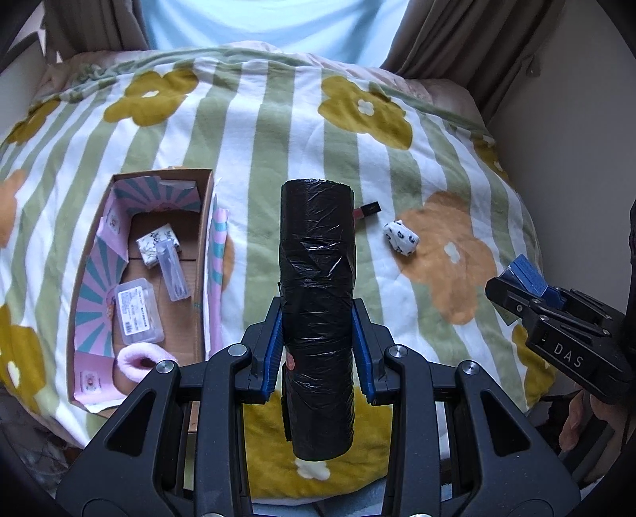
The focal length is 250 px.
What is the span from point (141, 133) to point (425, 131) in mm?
685

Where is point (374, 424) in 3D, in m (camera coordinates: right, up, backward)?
(0.074, -0.238, -0.251)

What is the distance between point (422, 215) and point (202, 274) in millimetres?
426

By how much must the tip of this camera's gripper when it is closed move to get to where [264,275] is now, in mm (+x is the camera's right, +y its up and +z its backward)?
(-81, -13, -228)

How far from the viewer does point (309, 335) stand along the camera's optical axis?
0.102 m

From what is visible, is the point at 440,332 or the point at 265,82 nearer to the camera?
the point at 440,332

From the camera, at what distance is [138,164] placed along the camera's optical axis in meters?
0.365

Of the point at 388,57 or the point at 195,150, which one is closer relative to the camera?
the point at 195,150

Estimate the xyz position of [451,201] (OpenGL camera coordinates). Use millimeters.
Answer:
(300, 93, -490)

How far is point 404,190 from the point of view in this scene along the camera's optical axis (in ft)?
1.579

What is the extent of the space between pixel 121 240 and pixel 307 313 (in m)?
0.346

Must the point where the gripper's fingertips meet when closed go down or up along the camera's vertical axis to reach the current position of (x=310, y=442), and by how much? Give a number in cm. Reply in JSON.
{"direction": "down", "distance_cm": 6.6}

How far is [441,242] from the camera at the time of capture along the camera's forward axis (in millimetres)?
456

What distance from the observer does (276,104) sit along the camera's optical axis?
494 millimetres

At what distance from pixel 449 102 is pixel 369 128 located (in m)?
0.464

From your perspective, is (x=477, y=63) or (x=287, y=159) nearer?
(x=287, y=159)

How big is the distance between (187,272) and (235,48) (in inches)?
25.61

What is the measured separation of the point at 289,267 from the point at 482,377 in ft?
0.293

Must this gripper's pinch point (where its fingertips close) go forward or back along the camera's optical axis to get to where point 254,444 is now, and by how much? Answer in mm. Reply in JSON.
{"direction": "forward", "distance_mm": 95}

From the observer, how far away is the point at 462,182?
1.587 feet

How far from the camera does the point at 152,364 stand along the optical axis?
224 mm

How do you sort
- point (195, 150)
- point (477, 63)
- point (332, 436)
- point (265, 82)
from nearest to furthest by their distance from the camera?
point (332, 436) < point (195, 150) < point (265, 82) < point (477, 63)

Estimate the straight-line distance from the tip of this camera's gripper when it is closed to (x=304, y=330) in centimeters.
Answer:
2.9

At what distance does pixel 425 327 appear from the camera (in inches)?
14.69

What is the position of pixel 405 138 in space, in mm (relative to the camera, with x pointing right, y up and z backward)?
(214, 257, -537)

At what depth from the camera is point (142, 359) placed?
0.217 meters

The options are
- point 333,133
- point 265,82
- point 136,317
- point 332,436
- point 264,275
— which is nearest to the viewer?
point 332,436
